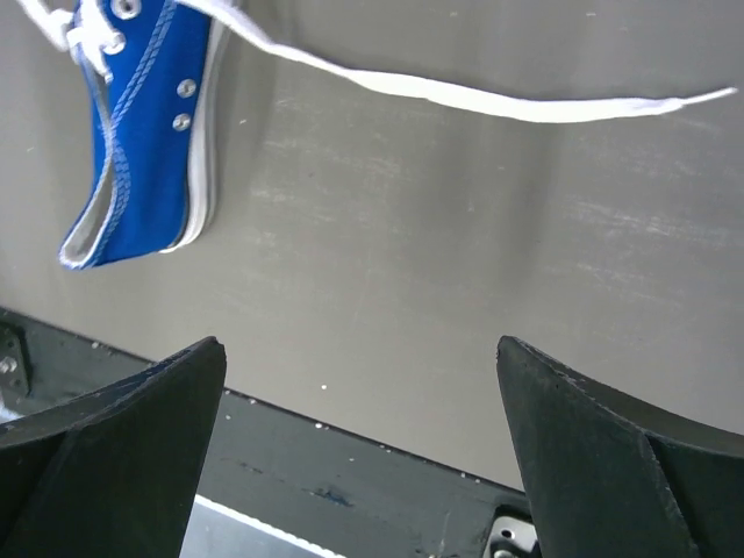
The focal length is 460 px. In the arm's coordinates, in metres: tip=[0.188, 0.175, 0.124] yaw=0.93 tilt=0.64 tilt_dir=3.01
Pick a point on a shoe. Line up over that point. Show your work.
Shoe: pixel (148, 57)
Going straight down, the gripper lands at: (433, 258)
Offset right in the image ≈ -0.121 m
Offset up in the image ≈ 0.097 m
Image right, in the arm's axes = (cos(yaw), sin(yaw)) = (cos(0.93), sin(0.93)) = (0.598, 0.802)
Image up, in the arm's axes = (-sin(yaw), cos(yaw)) = (-0.802, 0.598)
Move = offset right * image right + offset up * image up = -0.121 * (0.598, 0.802) + 0.097 * (-0.802, 0.598) = (-0.150, -0.039) m
Goal = tip + move = (0.188, 0.175) + (-0.150, -0.039) = (0.038, 0.136) m
Length of the move = sqrt((-0.150)^2 + (-0.039)^2) = 0.155 m
Lined up before the move (within 0.02 m)? 0.155 >= 0.02, so no
